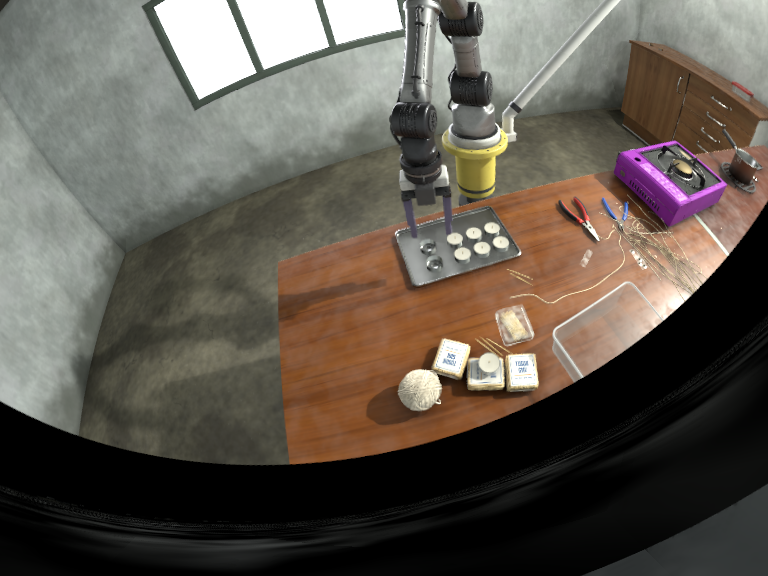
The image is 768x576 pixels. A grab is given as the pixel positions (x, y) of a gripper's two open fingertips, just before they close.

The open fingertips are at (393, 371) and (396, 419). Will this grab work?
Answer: No

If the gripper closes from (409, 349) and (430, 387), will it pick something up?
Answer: No

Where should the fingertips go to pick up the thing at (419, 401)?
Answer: [[395, 399], [444, 382]]

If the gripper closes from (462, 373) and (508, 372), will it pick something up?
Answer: Yes

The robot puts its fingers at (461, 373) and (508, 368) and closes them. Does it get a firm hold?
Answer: Yes

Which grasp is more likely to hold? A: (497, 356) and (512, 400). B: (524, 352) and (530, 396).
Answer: B

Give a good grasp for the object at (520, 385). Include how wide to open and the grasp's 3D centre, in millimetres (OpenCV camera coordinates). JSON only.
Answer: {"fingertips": [[513, 352], [527, 396]], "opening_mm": 89, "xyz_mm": [247, 156, 551]}

